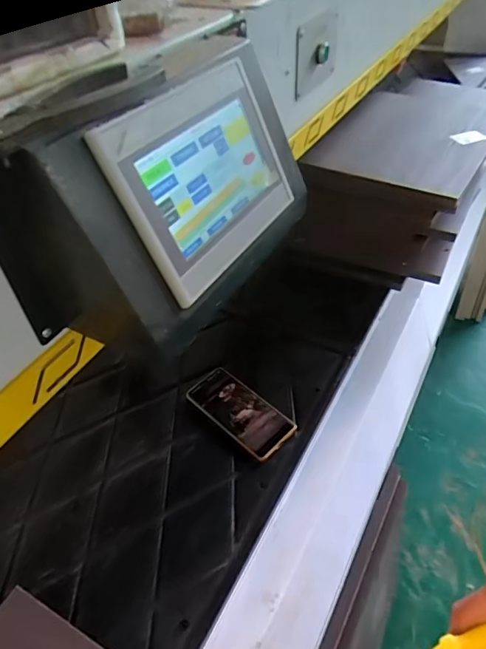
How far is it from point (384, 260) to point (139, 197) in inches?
22.95

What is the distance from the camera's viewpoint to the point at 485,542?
1.27 m

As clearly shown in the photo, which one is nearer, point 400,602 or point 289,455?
point 289,455

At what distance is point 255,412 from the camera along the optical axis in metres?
0.68

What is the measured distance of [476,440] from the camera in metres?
1.57

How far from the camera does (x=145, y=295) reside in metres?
0.36

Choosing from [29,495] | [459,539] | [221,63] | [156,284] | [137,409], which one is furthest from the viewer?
[459,539]

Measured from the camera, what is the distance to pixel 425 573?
1.29 m

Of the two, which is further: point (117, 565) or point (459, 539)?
point (459, 539)

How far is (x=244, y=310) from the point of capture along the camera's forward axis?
32.51 inches

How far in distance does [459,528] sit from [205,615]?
1.16m

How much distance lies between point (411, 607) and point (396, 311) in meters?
0.87

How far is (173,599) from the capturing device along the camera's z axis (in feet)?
1.70

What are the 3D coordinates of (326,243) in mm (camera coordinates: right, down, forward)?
(156, -152, 864)

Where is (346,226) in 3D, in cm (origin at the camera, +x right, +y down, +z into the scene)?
(18.6, -17.5, 82.5)

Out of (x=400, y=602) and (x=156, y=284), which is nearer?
(x=156, y=284)

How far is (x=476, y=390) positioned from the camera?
1.72 meters

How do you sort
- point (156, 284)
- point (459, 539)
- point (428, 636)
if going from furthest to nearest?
point (459, 539) → point (428, 636) → point (156, 284)

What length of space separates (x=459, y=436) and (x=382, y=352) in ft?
2.94

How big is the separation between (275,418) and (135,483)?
212 millimetres

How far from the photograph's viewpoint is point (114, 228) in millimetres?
342

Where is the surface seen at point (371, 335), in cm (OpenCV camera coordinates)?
(24.0, 2.1, 85.9)

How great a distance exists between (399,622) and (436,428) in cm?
63.7
